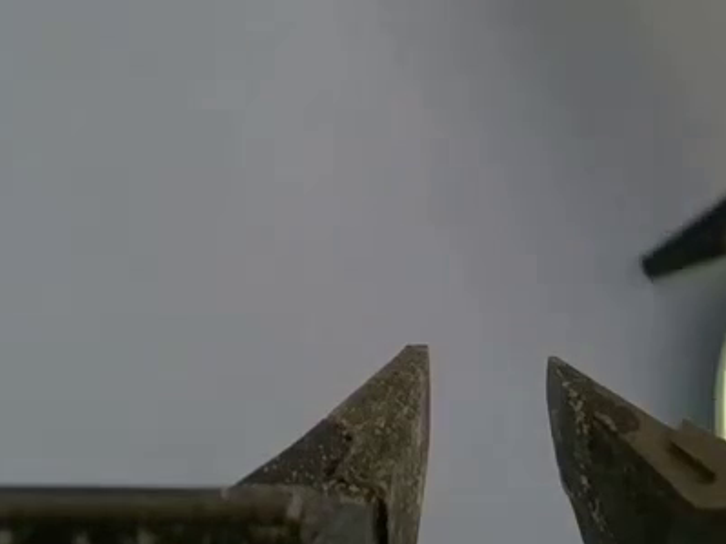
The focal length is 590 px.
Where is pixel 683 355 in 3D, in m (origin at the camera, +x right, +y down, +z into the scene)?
(0.145, 0.038, 0.252)

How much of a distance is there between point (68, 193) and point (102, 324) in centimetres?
5.9

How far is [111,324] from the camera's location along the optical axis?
0.793 feet

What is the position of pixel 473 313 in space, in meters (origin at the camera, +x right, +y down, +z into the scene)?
(0.049, 0.018, 0.253)

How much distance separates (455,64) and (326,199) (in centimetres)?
10.0

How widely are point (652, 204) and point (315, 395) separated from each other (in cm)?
18.4

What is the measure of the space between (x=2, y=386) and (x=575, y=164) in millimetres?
260

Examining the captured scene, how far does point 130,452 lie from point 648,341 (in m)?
0.218

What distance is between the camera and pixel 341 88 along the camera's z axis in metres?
0.283

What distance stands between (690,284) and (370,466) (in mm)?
252

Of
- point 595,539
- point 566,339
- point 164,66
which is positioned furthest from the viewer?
point 164,66

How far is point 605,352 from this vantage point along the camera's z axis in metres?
0.251

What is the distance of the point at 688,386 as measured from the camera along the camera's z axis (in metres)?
0.248

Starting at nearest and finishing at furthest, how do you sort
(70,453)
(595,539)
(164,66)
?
(595,539)
(70,453)
(164,66)

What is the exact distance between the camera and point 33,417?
0.229 m

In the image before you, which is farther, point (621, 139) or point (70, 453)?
point (621, 139)

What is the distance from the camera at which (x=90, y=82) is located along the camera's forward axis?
0.898 feet

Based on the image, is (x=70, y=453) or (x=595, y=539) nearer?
(x=595, y=539)

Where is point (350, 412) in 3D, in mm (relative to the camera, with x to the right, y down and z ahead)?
(-1, 18, 78)

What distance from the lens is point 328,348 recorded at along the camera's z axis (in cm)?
24.4

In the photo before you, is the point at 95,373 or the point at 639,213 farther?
the point at 639,213

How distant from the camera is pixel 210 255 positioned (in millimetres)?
253

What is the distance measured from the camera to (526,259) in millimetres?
262
